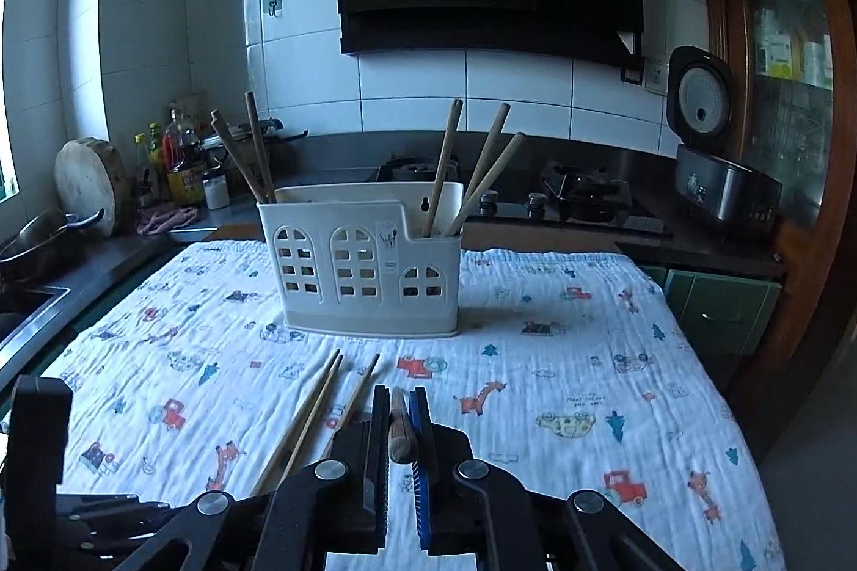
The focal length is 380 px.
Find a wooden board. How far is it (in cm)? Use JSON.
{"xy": [91, 176], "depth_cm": 69.5}
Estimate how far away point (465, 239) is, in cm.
61.4
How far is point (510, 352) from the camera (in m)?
0.356
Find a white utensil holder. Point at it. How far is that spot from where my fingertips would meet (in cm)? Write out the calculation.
Where the fingertips would meet: at (396, 407), depth ~ 12.9 cm
White utensil holder: at (356, 267), depth ~ 35.2 cm
Forward = object depth - fingertip depth = 35.2 - 12.9 = 22.3 cm
Right of the fingertips ~ -3.6 cm
Down from the fingertips ~ -7.1 cm
Straight-line distance = sqrt(forward**2 + right**2 + down**2) = sqrt(22.3**2 + (-3.6)**2 + (-7.1)**2) = 23.7 cm
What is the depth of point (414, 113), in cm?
106.8
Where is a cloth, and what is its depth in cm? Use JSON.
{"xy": [573, 380], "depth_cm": 31.8}
